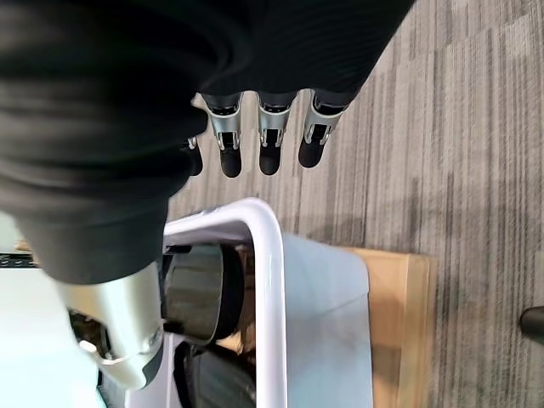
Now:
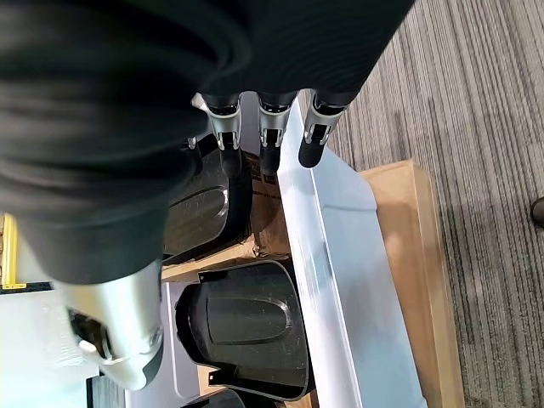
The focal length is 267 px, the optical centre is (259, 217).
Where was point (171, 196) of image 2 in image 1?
on the gripper
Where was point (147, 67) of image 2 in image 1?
on the gripper
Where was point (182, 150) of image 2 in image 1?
on the gripper
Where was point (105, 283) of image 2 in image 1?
on the gripper
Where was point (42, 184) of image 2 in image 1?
on the gripper
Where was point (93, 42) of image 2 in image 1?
on the gripper
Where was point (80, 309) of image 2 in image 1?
on the gripper
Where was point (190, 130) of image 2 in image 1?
on the gripper
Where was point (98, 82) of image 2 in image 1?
on the gripper
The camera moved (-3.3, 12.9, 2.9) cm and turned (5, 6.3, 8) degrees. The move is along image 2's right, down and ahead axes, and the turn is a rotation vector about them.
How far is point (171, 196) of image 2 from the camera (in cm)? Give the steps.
In image 1: it moves with the camera, so can't triangulate
Depth ≈ 6.7 cm
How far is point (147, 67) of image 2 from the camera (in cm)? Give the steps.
In image 1: it moves with the camera, so can't triangulate
Depth ≈ 4.9 cm
